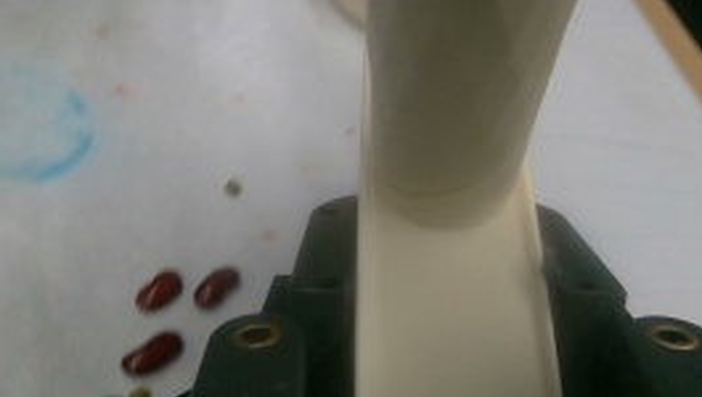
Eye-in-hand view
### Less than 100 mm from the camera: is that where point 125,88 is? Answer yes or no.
No.

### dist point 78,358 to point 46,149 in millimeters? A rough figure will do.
About 68 mm.

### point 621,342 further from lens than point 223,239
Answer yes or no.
No.

